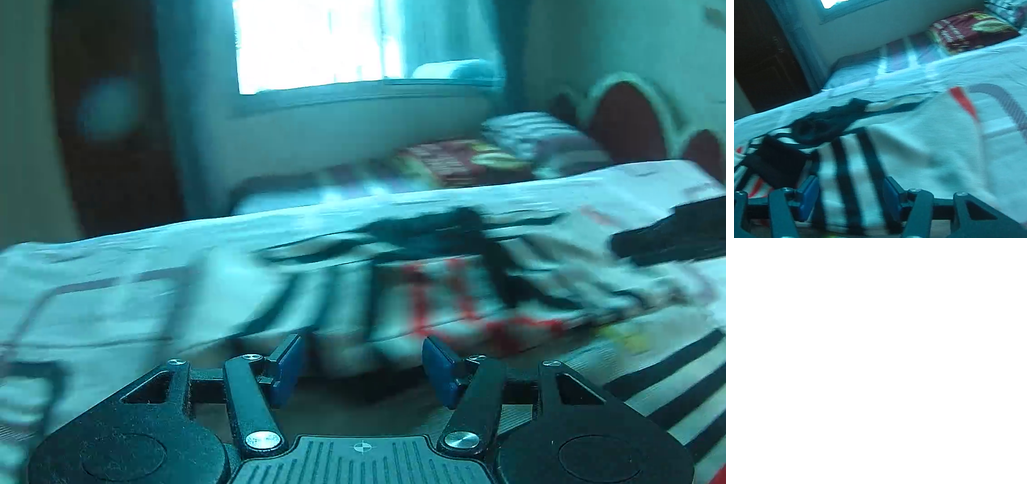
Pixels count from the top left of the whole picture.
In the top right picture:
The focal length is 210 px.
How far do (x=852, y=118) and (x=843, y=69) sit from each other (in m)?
1.309

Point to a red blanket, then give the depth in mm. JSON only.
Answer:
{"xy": [971, 30], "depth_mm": 1090}

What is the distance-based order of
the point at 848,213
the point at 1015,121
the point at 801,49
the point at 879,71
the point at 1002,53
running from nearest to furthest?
the point at 848,213
the point at 1015,121
the point at 1002,53
the point at 879,71
the point at 801,49

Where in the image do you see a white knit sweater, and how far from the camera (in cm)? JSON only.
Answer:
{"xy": [920, 153], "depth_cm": 22.9}

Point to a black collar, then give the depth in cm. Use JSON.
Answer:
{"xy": [828, 122], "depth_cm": 35.2}

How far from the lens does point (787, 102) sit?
2.167 m

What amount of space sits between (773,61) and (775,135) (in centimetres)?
187.9

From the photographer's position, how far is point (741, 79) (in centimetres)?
203.3

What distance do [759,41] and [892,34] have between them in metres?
1.303

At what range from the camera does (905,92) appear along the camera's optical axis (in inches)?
14.78

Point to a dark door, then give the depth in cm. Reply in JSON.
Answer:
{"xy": [747, 30], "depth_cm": 171.8}

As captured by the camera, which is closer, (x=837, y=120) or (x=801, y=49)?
(x=837, y=120)

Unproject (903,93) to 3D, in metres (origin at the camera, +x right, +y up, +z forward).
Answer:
(0.041, 0.044, 0.372)

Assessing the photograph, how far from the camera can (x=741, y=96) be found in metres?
2.118

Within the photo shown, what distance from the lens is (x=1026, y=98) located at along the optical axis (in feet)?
0.828

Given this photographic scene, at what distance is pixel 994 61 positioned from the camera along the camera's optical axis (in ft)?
1.187

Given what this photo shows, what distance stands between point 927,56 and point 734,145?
116.1 centimetres

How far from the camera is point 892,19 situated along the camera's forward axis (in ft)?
5.562

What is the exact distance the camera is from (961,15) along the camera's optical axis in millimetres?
1328

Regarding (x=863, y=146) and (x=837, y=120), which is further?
(x=837, y=120)

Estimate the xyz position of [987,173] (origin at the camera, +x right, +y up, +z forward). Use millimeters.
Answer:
(108, -52, 189)
